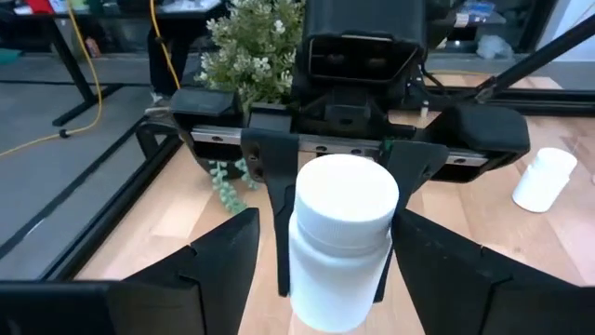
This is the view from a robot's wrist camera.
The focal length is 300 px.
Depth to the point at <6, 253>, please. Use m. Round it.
That's 1.42 meters.
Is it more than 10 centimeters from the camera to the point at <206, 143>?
Yep.
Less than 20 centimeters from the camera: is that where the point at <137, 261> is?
Nope.
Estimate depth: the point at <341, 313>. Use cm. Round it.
Depth: 13 centimeters.
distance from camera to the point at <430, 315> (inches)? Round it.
About 3 inches from the camera.
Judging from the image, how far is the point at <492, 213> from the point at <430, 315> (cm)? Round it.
About 35 centimeters, straight-line.
